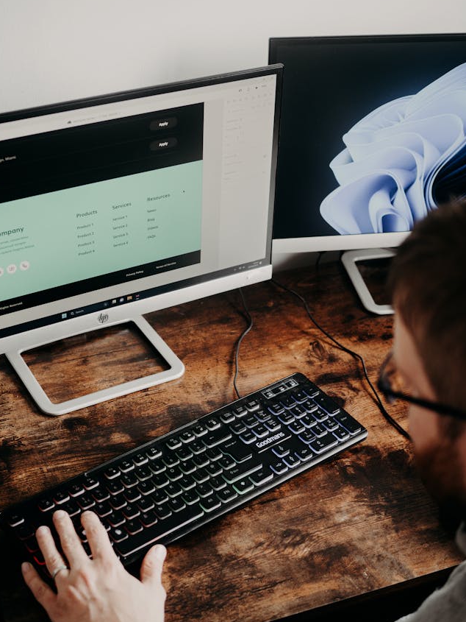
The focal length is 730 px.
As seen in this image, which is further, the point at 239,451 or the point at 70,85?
the point at 70,85

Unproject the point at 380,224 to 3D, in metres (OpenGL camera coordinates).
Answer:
(0.29, 0.17, -1.46)

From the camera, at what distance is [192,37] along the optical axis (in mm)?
1368

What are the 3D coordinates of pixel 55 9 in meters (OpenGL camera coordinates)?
(-0.30, 0.51, -1.25)

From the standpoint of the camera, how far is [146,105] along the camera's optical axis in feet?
3.65

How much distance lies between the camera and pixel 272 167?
1.30 m

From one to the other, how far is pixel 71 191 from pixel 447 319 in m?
0.66

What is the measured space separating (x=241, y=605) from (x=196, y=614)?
0.06 meters

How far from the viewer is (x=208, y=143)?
1.20 meters

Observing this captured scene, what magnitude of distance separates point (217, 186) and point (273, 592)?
25.9 inches

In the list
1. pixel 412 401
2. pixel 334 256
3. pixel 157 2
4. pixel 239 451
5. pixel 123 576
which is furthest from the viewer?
pixel 334 256

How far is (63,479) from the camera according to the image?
3.56ft

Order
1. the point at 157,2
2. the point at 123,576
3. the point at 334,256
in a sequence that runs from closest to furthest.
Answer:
1. the point at 123,576
2. the point at 157,2
3. the point at 334,256

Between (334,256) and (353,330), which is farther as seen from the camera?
(334,256)

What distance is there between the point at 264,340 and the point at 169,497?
45 cm

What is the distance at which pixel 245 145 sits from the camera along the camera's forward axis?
124cm

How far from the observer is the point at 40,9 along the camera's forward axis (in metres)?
1.24

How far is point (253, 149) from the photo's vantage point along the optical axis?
126 centimetres

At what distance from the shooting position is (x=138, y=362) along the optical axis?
134cm

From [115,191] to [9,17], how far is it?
0.36 meters

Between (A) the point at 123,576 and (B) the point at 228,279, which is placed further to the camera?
(B) the point at 228,279

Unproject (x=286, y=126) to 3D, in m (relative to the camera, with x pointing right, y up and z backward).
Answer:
(0.10, 0.33, -1.31)

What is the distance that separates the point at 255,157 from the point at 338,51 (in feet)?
0.75
